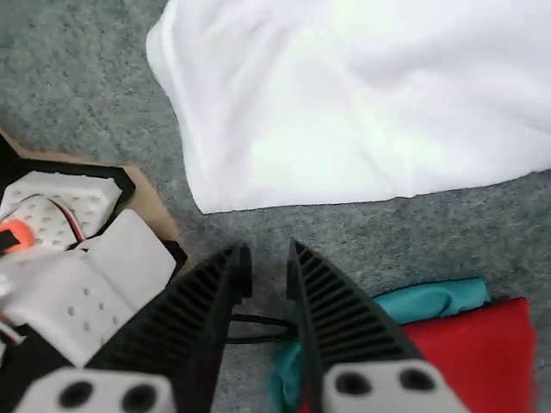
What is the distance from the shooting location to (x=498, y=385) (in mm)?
209

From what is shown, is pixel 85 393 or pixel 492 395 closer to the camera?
pixel 85 393

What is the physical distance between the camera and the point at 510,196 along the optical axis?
19.5cm

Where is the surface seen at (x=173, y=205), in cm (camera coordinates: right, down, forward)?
(-5.5, 0.2, 22.0)

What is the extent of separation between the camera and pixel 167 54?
0.179 meters

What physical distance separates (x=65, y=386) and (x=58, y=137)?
17.0 centimetres

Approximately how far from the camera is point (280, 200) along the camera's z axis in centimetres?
20.8

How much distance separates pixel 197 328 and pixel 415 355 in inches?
1.96

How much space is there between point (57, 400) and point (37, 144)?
181 mm

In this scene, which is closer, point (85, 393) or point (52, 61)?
point (85, 393)

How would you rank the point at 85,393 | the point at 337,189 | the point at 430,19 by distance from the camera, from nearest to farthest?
the point at 85,393 < the point at 430,19 < the point at 337,189

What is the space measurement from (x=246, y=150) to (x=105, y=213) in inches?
3.34

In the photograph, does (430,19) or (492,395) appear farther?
(492,395)

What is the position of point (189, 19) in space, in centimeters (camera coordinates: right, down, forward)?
(-3.5, -7.9, 17.1)

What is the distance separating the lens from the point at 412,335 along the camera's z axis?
20.6 centimetres

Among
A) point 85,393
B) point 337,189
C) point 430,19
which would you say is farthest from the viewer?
point 337,189

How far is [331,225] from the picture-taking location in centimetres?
21.5

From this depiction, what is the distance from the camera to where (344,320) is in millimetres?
94

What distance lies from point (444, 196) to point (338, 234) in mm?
57

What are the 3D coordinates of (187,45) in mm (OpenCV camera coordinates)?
(-37, -70, 176)

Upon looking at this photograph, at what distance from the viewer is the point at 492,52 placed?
0.538 ft

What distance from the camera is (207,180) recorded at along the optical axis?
0.677 feet

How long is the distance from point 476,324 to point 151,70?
204 millimetres
